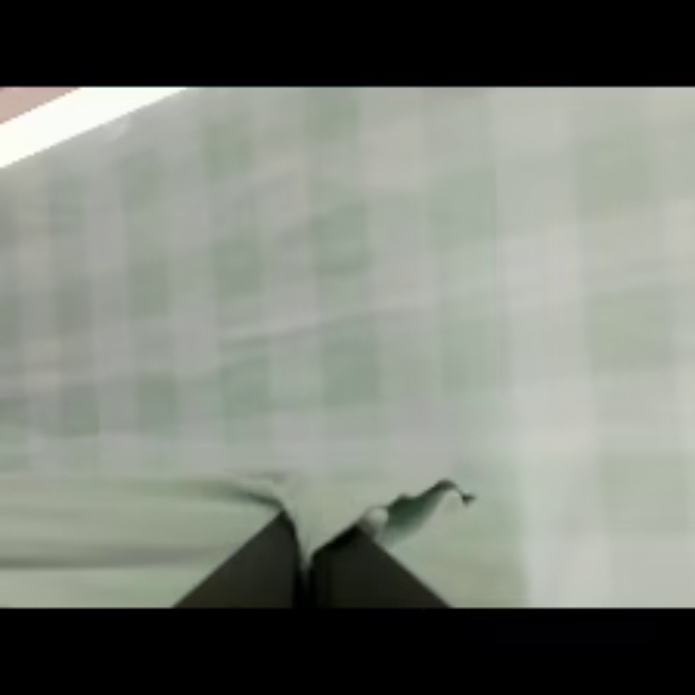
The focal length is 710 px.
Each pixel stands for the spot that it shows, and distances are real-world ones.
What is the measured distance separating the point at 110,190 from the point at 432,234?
0.836 feet

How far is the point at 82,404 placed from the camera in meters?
0.54

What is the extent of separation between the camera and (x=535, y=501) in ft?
1.25

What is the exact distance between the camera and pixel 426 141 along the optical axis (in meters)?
0.42

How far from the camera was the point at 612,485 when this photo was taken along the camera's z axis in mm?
363

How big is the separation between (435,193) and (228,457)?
21.3 centimetres

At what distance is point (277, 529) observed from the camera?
0.17 metres

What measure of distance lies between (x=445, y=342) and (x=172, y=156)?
241 millimetres

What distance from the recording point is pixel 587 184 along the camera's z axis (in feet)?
1.23

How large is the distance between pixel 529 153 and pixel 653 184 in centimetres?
6.5

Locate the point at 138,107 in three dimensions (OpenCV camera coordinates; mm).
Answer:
(-119, -204, 517)

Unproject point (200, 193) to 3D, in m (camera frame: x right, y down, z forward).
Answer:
(-0.070, -0.134, 0.491)

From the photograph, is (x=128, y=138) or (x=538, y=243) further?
(x=128, y=138)

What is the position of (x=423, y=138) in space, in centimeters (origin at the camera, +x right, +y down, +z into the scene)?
(7.1, -14.6, 41.7)

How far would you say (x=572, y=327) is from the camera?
14.79 inches

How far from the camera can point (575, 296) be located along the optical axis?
1.232ft

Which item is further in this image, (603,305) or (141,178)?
(141,178)

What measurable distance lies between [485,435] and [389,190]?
0.16 metres

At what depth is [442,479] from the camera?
404mm

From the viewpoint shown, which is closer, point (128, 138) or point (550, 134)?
point (550, 134)

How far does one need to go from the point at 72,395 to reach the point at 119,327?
6.8cm
